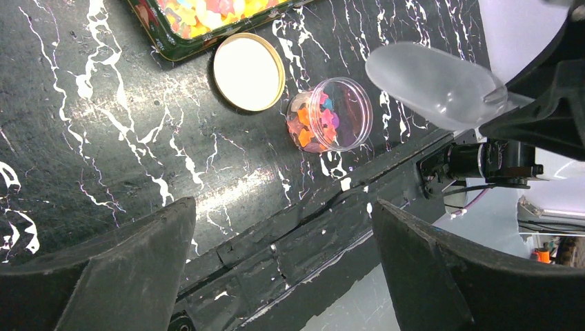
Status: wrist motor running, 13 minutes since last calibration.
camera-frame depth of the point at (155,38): 10.7 inches
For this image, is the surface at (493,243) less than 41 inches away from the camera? Yes
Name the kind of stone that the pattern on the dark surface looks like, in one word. Marble
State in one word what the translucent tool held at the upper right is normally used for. Scooping
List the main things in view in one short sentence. There is a clear jar on its side with colourful pieces in it, a round cream-coloured disc, a dark container of more colourful pieces, and a translucent scoop.
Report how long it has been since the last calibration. 13 minutes
